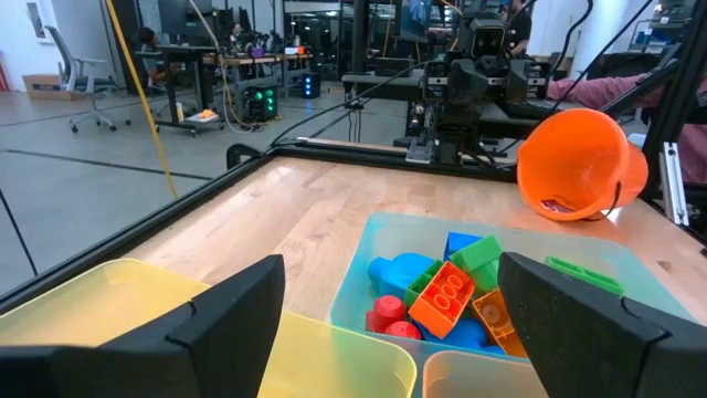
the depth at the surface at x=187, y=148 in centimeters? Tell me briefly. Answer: I'd estimate 357.6 cm.
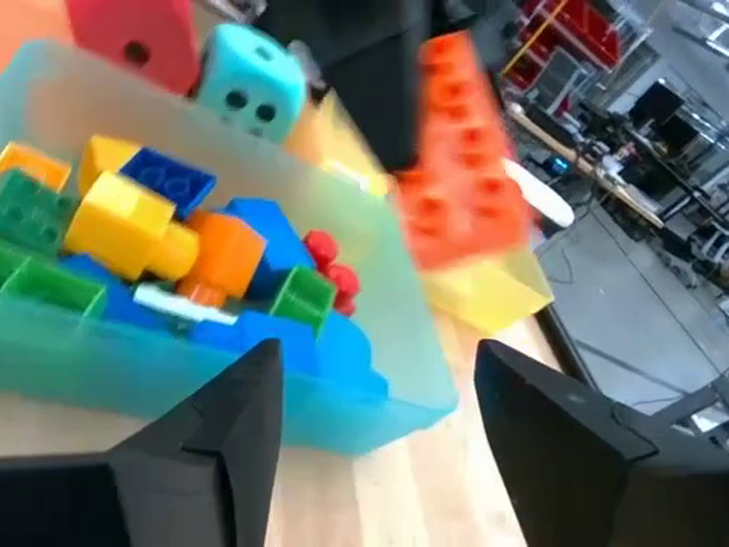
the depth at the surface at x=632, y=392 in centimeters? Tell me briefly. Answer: I'd estimate 284.3 cm.
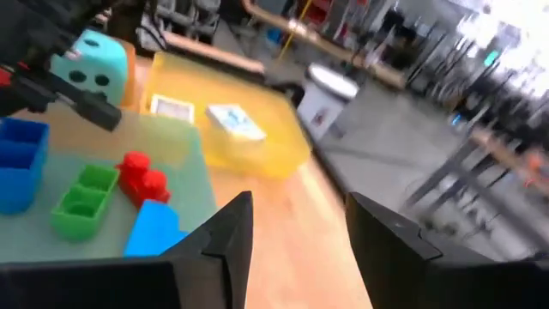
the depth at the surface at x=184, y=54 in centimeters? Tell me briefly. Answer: I'd estimate 61.9 cm.
